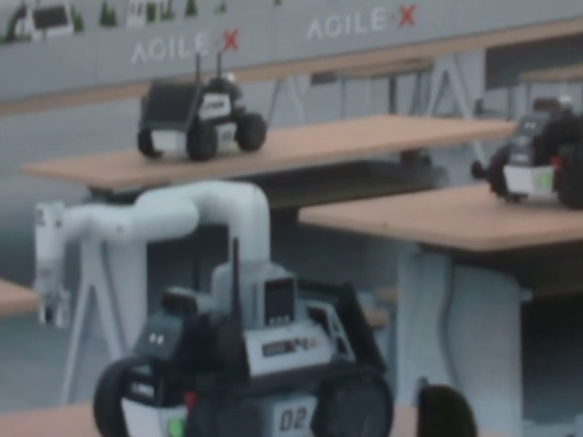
Let me know the depth of the spot at pixel x=402, y=28. In m, please. Return JSON. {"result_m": 0.151}
I want to know how far the spot at pixel x=421, y=229 is from the camera. In m, please. Return JSON. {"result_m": 0.142}
I need to know if the spot at pixel x=179, y=339 is closer than 0.09 m to the camera. Return JSON. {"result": false}
So is the spot at pixel x=234, y=281 further from the camera than 0.4 m, would you say? Return JSON. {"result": false}
